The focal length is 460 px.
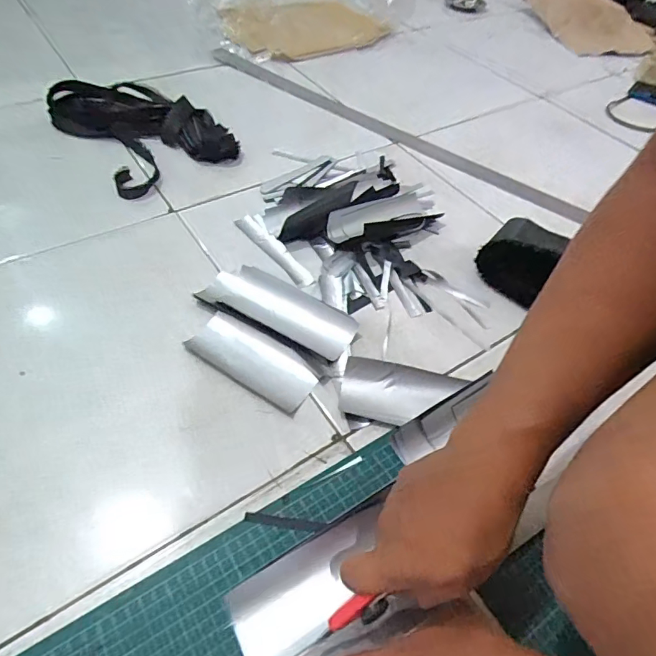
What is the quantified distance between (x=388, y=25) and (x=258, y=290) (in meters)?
0.84

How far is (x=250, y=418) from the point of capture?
44.9 cm

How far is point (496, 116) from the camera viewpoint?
2.873 ft

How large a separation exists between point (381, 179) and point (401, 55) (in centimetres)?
53.4

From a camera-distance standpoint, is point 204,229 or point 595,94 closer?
point 204,229

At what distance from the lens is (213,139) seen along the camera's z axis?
0.68m

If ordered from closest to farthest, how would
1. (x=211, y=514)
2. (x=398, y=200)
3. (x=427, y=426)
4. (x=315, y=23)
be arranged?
(x=211, y=514) → (x=427, y=426) → (x=398, y=200) → (x=315, y=23)

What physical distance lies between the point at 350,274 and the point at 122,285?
266 mm

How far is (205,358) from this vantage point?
0.48 meters

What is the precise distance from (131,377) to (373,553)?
0.29m

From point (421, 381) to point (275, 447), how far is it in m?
0.16

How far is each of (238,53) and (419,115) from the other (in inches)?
15.06

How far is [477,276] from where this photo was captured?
586 millimetres

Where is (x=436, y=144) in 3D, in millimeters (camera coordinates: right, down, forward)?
(192, -323, 815)

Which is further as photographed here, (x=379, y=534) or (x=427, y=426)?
(x=427, y=426)

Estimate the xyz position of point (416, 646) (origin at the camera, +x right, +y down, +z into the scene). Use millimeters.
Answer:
(54, 195, 282)

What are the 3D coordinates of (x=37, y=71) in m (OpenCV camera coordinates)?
(-0.657, -0.579, 1.045)

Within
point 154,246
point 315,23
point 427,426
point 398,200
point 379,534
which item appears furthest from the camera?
point 315,23

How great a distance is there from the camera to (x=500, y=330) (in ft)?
1.78

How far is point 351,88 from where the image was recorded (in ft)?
3.09

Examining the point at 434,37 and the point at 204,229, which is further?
the point at 434,37

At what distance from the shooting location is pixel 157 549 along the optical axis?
36.8 centimetres

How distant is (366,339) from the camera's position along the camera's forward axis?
517mm
